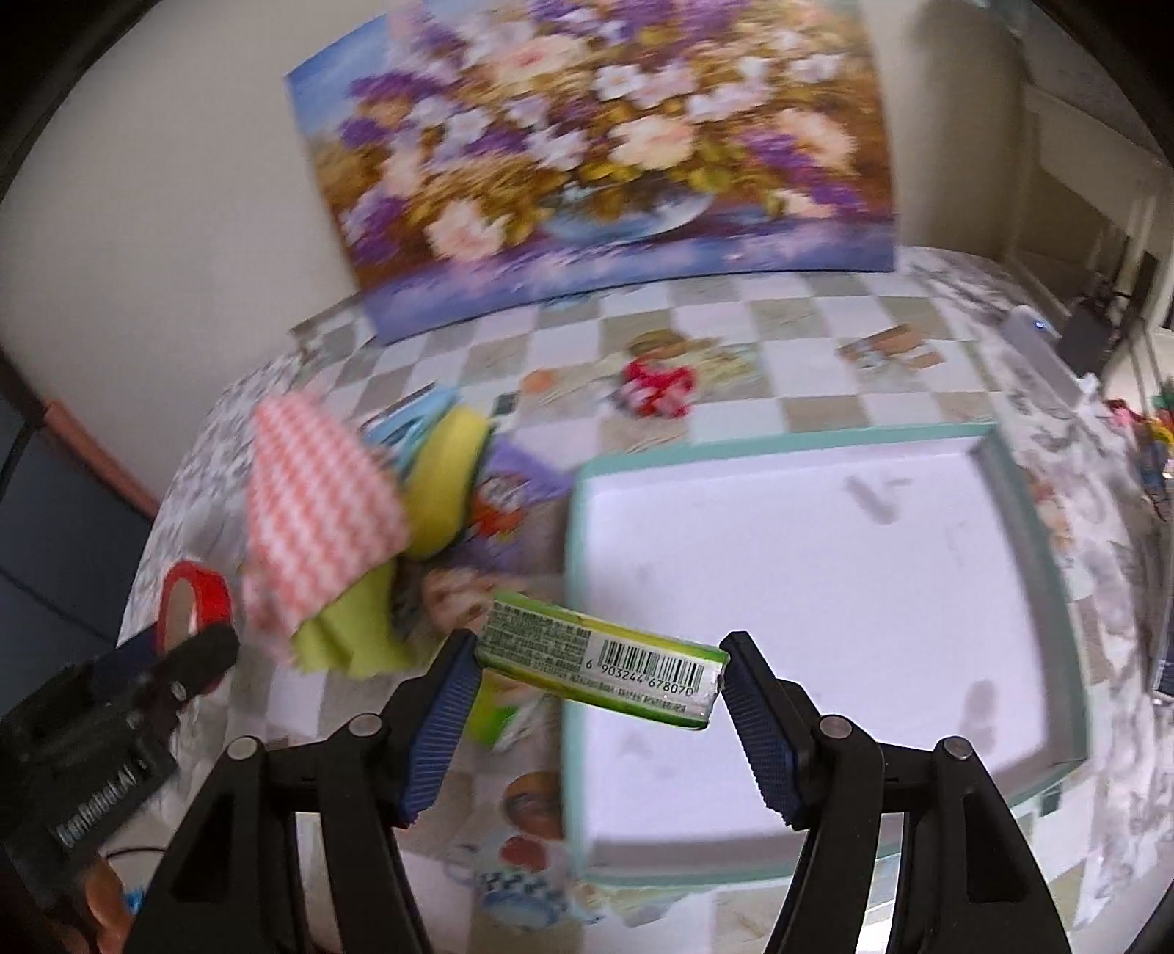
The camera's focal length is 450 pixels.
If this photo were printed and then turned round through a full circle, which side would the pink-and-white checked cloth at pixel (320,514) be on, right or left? left
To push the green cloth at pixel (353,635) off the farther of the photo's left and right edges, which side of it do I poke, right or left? left
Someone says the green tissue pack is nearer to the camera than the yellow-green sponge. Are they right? yes
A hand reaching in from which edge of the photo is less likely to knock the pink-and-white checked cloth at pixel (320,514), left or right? right
